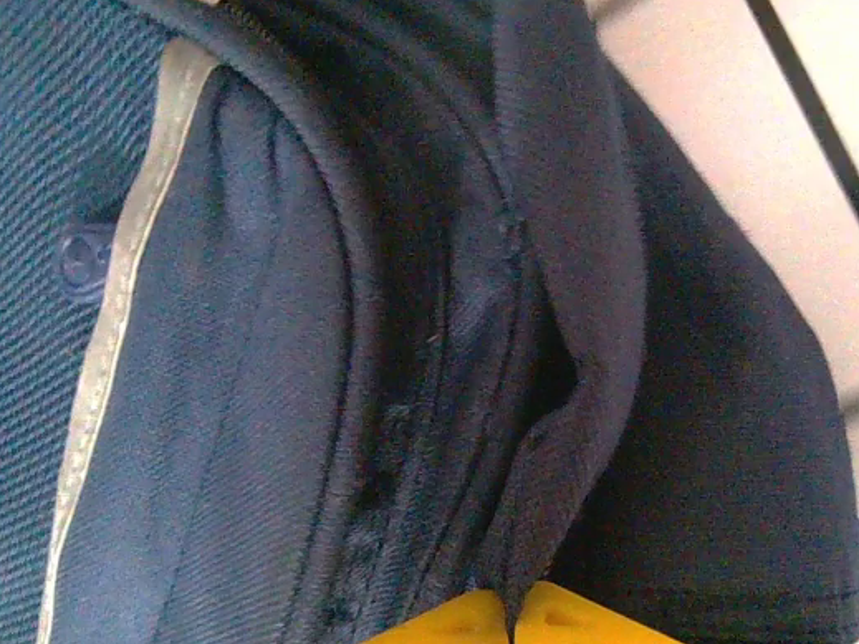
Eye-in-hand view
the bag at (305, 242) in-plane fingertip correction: left by 4 cm and up by 4 cm
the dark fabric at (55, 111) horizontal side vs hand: left
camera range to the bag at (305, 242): 13 cm
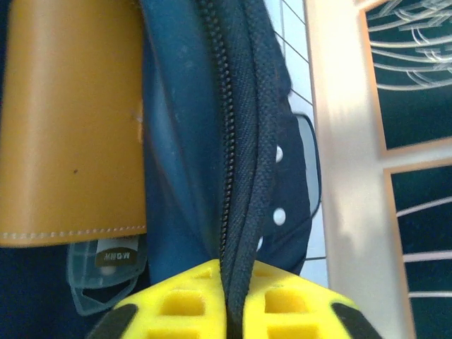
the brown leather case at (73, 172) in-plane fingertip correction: left by 6 cm and up by 2 cm
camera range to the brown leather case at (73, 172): 11 cm
